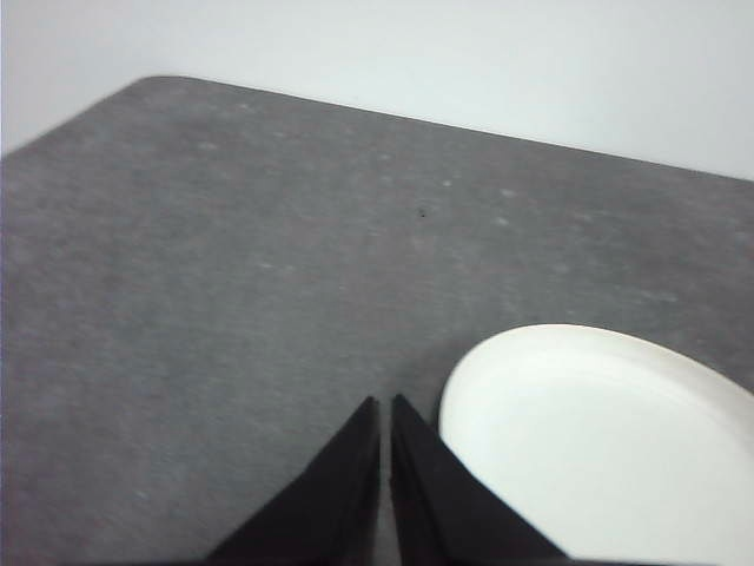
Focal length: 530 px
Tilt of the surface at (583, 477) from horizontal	1°
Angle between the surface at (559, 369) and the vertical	56°
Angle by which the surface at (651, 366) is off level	64°
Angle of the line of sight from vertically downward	57°
